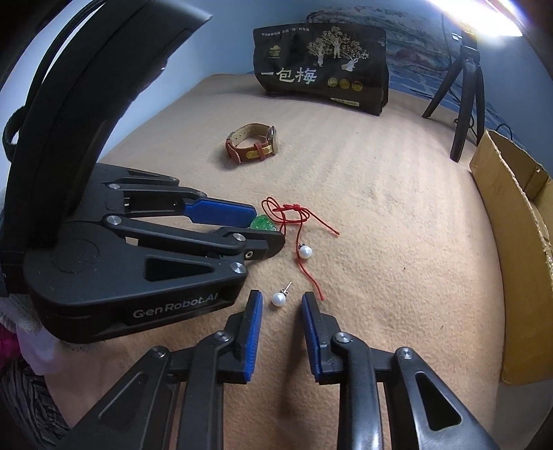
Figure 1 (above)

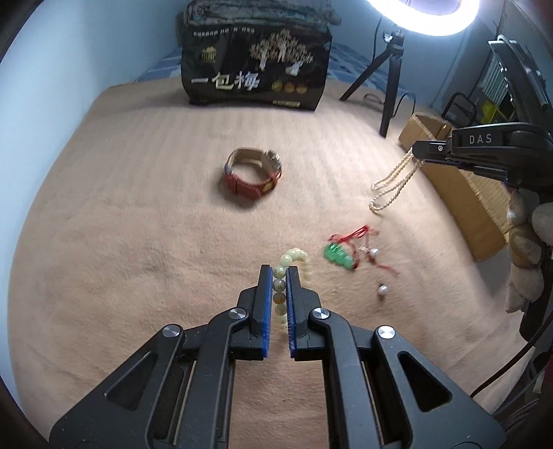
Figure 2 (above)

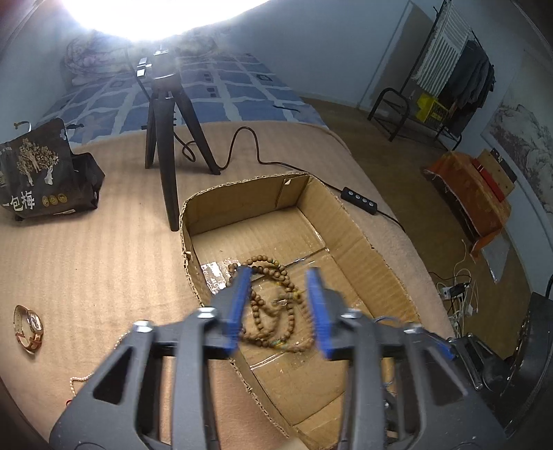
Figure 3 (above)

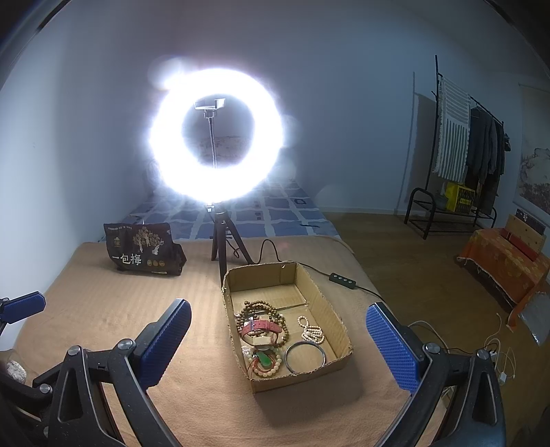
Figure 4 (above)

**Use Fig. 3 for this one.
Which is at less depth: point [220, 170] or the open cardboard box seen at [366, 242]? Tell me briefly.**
the open cardboard box seen at [366, 242]

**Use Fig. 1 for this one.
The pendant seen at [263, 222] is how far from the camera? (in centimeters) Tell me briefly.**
Maybe 16.0 centimeters.

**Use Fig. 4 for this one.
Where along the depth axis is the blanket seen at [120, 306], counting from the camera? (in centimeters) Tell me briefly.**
Maybe 37.7 centimeters.

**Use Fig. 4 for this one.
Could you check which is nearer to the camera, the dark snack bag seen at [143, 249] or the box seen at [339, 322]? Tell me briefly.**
The box sits closer.

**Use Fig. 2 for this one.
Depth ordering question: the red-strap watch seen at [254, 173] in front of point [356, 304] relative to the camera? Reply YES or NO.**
NO.

